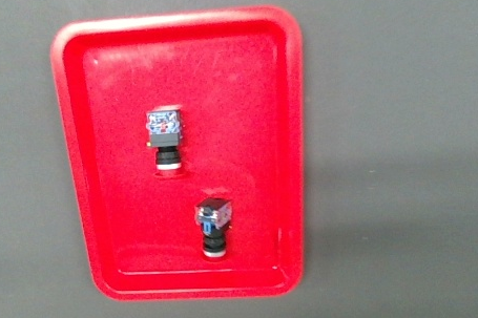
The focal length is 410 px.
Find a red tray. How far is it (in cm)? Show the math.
Position in the image: (228, 63)
Edges: (175, 15), (186, 297)
Span in pixels = sqrt((186 - 175)^2 + (297 - 15)^2) = 282 px
Physical span ≈ 33.2 cm
Distance from the camera = focal length * physical span / span in pixels = 410 * 33.2 / 282 = 48.3 cm
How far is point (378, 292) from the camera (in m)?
0.53
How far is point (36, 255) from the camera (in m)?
0.55
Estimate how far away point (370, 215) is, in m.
0.50
